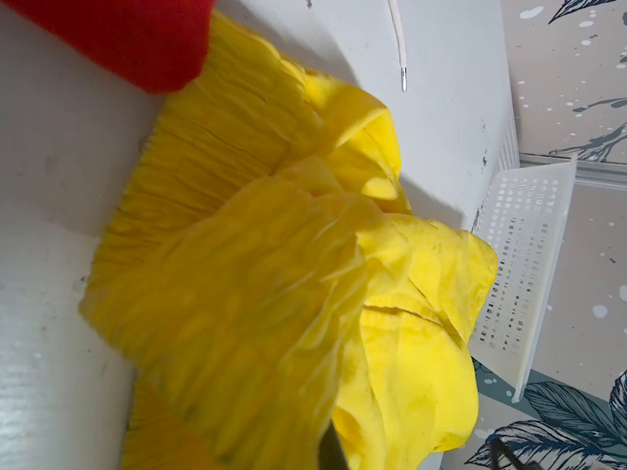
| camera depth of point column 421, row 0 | 26.6 centimeters |
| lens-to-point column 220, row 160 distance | 12.6 centimeters |
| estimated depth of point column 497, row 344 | 56.7 centimeters |
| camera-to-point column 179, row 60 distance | 10.6 centimeters |
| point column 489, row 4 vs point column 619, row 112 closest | point column 489, row 4 |
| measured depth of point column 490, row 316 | 58.8 centimeters |
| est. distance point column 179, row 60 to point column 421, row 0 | 23.5 centimeters |
